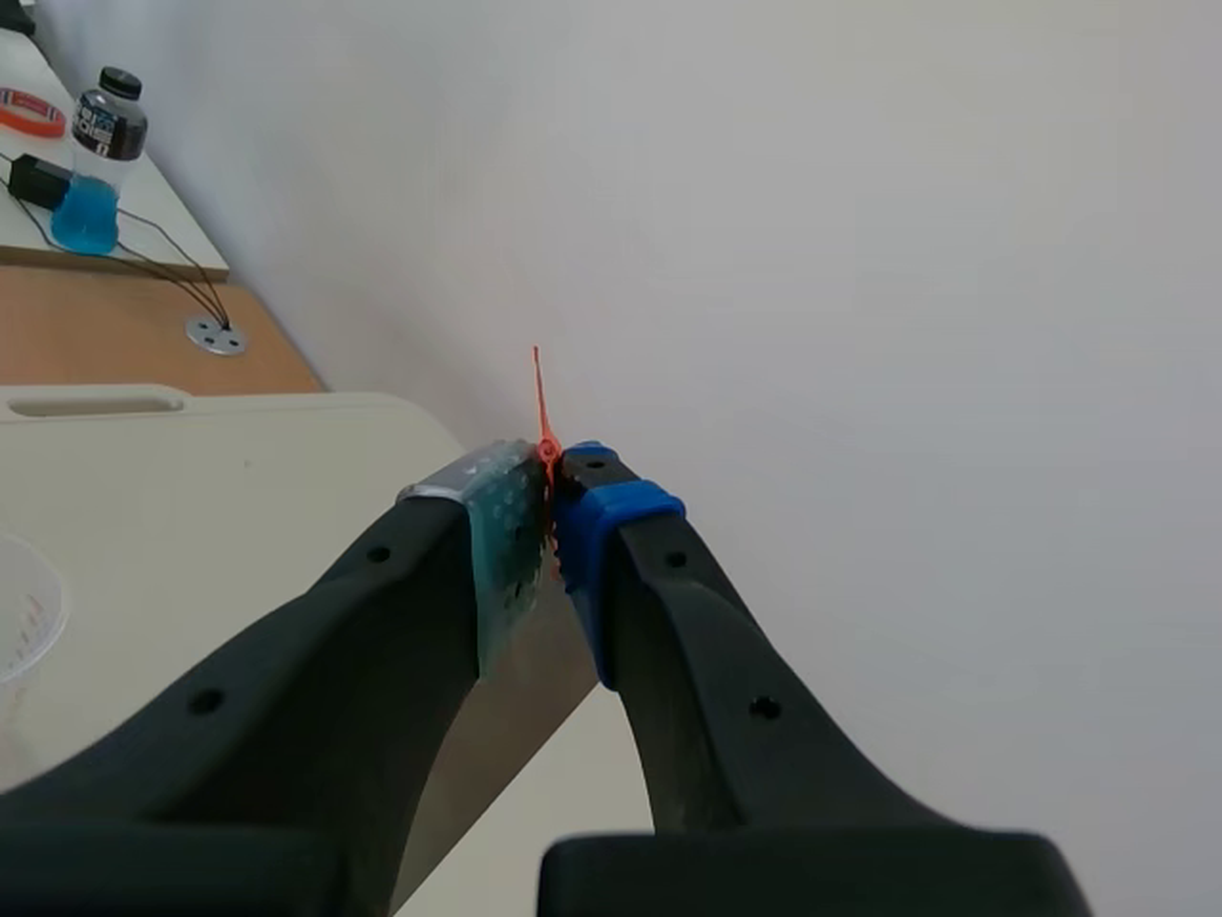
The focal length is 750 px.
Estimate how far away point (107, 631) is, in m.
0.395
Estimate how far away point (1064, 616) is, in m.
0.556
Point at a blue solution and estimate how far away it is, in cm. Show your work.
Position in the image: (86, 218)
Opposite edges: (73, 251), (106, 184)
Apparent size = √((106 - 73)² + (251 - 184)²) = 75 px
Actual size ≈ 9.2 cm
Depth = focal length × actual size / apparent size = 750 × 9.2 / 75 = 92.0 cm
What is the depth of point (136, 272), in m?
0.963
